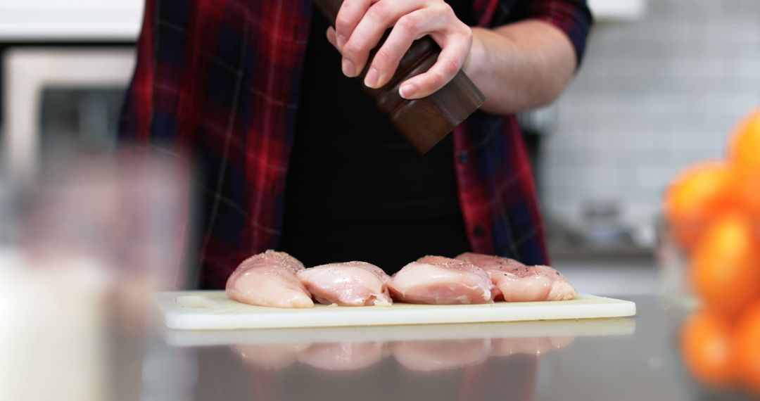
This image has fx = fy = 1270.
<question>Could you work out the distance between the raw chicken breast seen at (522, 280) and the white plastic cutting board seen at (397, 314)?
A. 7.8 cm
B. 3.8 cm
C. 15.9 cm
D. 32.4 cm</question>
<answer>C. 15.9 cm</answer>
<question>The white plastic cutting board length?
A. 42.4 cm
B. 76.7 cm</question>
<answer>A. 42.4 cm</answer>
<question>What distance is the raw chicken breast seen at (522, 280) from the camera at?
A. 176.7 cm
B. 364.1 cm
C. 123.1 cm
D. 253.7 cm</question>
<answer>C. 123.1 cm</answer>
<question>What's the camera depth reading for the white plastic cutting board?
A. 186.9 cm
B. 68.8 cm
C. 41.7 cm
D. 113.4 cm</question>
<answer>D. 113.4 cm</answer>
